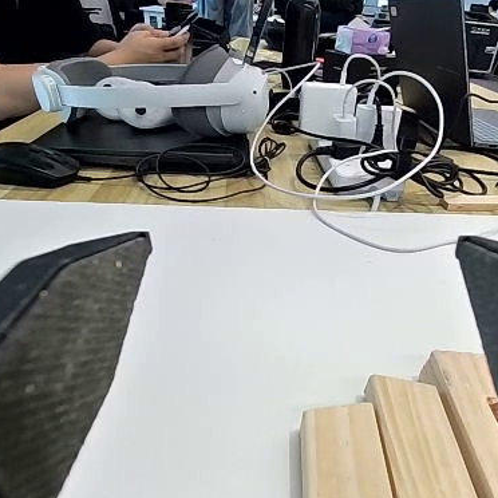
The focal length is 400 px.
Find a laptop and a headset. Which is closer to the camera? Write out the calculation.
Laptop: at (483, 133), depth ≈ 77.4 cm
Headset: at (216, 95), depth ≈ 48.3 cm
Comparison: 48.3 < 77.4
Closer: headset
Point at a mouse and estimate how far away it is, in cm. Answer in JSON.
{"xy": [10, 163], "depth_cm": 40.7}
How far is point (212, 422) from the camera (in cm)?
20.5
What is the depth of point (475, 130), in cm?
77.8
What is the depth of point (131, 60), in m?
0.76
